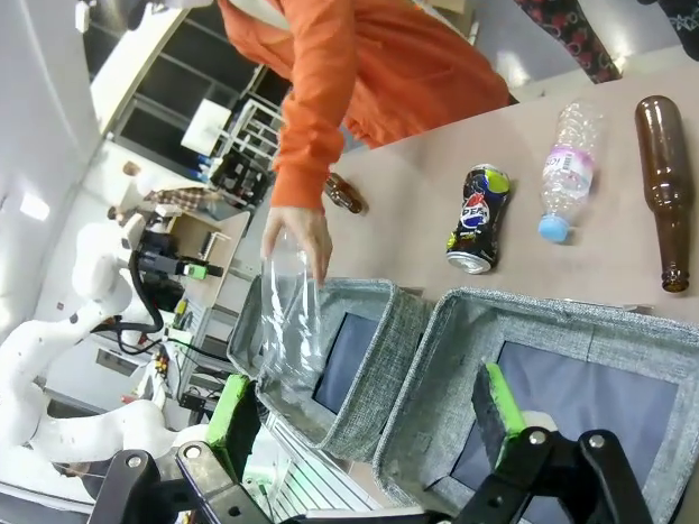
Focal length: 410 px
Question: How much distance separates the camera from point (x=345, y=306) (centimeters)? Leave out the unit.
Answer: 70.9

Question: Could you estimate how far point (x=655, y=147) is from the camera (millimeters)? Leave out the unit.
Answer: 285

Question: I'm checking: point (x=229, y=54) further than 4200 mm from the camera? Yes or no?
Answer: yes

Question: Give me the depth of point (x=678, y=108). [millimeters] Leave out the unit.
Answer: 291

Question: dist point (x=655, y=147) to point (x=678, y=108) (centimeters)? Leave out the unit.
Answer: 7.3

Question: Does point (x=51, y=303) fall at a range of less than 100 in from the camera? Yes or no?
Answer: no

